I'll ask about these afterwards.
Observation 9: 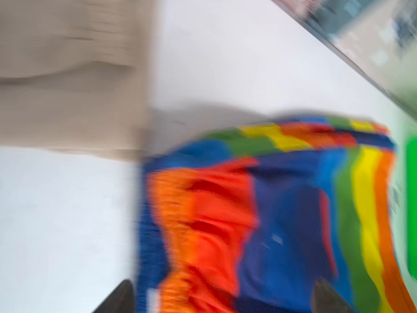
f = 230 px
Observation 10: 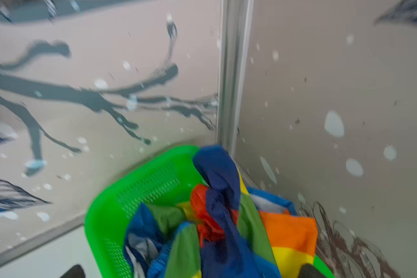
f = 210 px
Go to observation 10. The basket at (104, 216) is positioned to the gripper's left.
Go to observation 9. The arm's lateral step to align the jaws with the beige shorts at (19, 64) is 6.4 in left.
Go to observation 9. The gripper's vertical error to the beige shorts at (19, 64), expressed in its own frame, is 2.7 in up.
